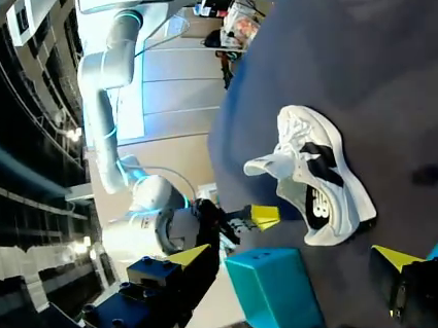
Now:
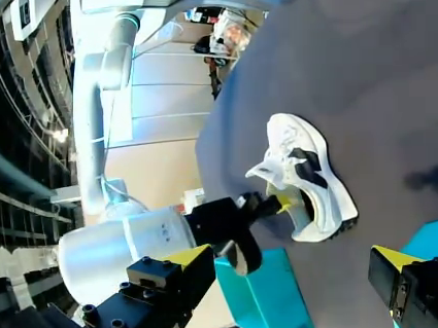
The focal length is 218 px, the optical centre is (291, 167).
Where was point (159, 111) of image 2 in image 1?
[171, 107]
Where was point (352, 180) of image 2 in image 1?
[370, 177]
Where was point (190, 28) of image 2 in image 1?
[199, 23]
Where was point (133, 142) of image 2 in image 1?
[145, 138]
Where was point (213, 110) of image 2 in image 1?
[222, 104]
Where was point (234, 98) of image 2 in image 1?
[243, 90]
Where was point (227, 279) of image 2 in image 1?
[238, 276]
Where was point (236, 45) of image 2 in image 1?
[247, 38]
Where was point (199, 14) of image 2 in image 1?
[208, 9]
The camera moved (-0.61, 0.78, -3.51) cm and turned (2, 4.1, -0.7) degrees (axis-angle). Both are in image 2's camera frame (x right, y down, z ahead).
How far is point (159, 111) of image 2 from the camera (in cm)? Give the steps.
In image 1: (171, 107)
Lens distortion: too large to triangulate
Estimated depth ≈ 217.8 cm
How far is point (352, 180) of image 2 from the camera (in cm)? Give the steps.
In image 1: (370, 177)
Lens distortion: small
Corrected for the turn = (370, 177) rotated by (-2, -4.1, 0.7) degrees = (353, 185)
Parallax in y = 185 − 180 = 5 px, too small to triangulate
Estimated depth ≈ 39.7 cm
